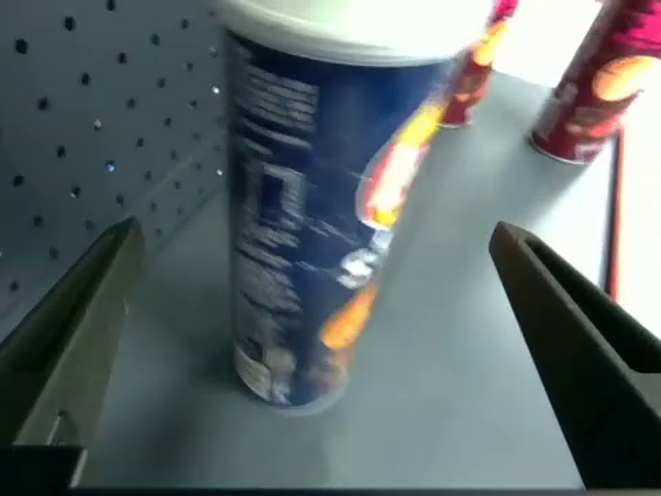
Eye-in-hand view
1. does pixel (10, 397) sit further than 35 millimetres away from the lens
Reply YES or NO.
YES
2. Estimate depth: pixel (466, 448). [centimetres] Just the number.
24.6
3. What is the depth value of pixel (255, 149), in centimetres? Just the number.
13.2
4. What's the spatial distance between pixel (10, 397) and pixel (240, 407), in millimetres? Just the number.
192
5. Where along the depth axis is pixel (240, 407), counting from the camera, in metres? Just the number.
0.248
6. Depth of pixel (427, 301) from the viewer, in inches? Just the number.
12.3
